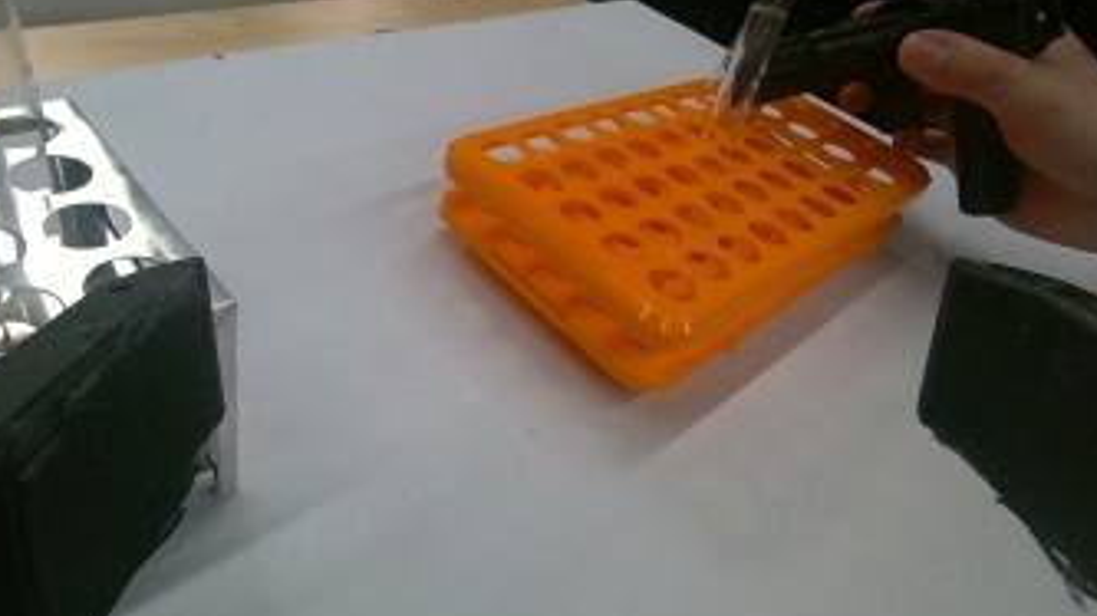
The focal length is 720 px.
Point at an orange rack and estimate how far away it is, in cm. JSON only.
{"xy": [657, 228], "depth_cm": 27.9}
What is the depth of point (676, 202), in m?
0.291
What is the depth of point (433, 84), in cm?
43.1
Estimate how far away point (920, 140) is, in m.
0.375
